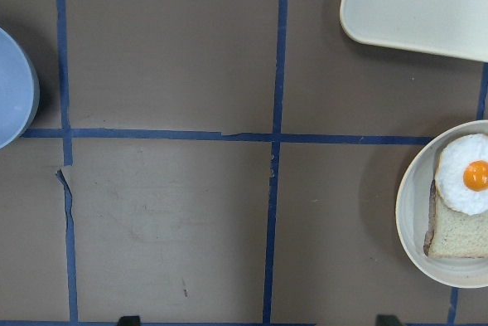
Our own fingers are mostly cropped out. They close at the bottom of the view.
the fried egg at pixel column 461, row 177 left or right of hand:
Right.
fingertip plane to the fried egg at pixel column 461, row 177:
28.2 cm.
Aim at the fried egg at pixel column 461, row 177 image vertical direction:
Up.
